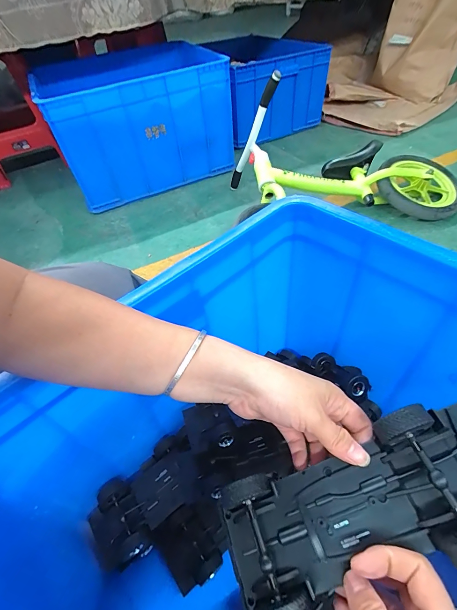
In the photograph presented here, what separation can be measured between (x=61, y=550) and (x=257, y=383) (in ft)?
1.137

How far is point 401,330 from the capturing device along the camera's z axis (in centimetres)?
39.7

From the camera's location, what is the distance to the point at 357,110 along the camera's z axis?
1564 mm

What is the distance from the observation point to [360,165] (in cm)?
96.6

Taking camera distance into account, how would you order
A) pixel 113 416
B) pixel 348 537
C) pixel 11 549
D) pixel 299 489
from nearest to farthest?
pixel 348 537
pixel 299 489
pixel 11 549
pixel 113 416

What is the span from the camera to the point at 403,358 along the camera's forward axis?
0.419 meters

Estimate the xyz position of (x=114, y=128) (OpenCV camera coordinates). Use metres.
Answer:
(-0.337, -0.525, 0.916)

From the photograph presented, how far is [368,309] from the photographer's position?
1.365ft

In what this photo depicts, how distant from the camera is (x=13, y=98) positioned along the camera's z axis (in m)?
1.469

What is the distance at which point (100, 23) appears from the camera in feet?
2.943

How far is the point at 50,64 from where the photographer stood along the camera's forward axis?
1.093 metres

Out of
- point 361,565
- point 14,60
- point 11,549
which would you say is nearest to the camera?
point 361,565

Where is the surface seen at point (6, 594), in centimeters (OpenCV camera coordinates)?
(-17.6, 23.0, 24.4)

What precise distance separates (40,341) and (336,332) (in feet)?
1.277

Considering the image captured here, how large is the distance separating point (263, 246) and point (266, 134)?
119.3 cm

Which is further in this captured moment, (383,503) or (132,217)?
(132,217)

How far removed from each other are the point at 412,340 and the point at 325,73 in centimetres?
133.5

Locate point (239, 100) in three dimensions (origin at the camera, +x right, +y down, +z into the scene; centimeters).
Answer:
(4.5, -79.5, 119.9)

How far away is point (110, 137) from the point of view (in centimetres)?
92.8

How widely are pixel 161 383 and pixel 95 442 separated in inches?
9.42

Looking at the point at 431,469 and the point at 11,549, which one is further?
the point at 11,549

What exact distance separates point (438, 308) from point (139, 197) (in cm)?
100.4

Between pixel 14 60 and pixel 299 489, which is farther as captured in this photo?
pixel 14 60
